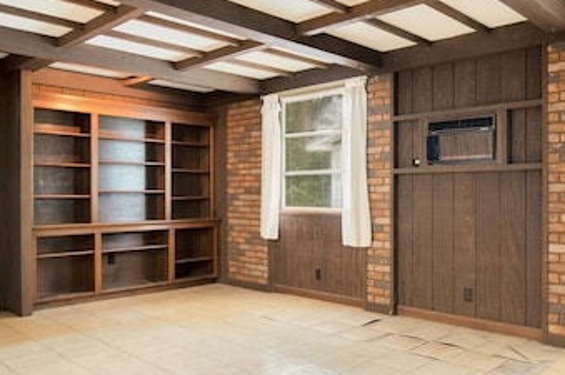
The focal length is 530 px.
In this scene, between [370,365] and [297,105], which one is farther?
[297,105]

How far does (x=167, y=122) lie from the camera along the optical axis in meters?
7.11

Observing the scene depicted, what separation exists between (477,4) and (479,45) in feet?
2.23

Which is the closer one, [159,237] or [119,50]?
[119,50]

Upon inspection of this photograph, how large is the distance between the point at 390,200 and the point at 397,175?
0.86 feet

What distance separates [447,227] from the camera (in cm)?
478

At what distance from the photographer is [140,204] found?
720 cm

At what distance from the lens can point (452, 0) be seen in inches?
148

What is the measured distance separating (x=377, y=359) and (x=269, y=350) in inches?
34.4

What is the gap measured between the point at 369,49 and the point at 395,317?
267 centimetres

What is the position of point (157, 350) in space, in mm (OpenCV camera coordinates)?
(-959, 1294, 4323)

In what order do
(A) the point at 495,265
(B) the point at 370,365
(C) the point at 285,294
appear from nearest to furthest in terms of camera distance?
(B) the point at 370,365 < (A) the point at 495,265 < (C) the point at 285,294

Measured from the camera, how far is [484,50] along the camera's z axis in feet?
14.4

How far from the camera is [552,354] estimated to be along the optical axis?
3.74 metres

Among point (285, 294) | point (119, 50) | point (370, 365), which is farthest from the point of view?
point (285, 294)

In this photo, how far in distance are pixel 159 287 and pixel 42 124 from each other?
7.64 ft

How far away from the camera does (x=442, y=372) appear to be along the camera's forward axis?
3.49 meters

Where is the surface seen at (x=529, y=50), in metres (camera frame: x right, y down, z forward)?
(2.10, -1.17, 4.23)

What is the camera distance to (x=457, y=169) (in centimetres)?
468

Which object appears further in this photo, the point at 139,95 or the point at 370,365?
the point at 139,95

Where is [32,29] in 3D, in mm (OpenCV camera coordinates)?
(-2050, -1321, 4836)

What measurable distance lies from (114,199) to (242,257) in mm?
1741

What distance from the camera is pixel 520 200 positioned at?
167 inches
